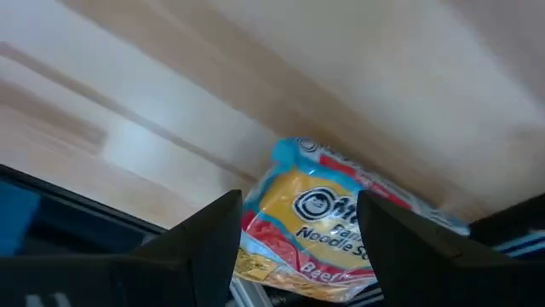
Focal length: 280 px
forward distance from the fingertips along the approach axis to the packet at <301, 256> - 0.02 meters.
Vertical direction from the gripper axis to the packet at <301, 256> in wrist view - Down.
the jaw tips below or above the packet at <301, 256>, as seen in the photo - Above.
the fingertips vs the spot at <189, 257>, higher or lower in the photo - Higher.
